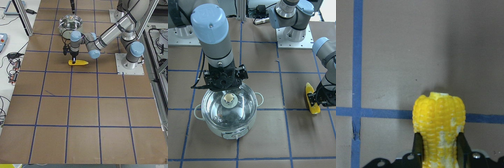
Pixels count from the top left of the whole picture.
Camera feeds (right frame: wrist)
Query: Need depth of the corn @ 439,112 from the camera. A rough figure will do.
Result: 5 in
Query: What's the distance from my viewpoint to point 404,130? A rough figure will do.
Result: 7 in
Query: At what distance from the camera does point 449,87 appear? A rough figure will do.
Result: 7 in
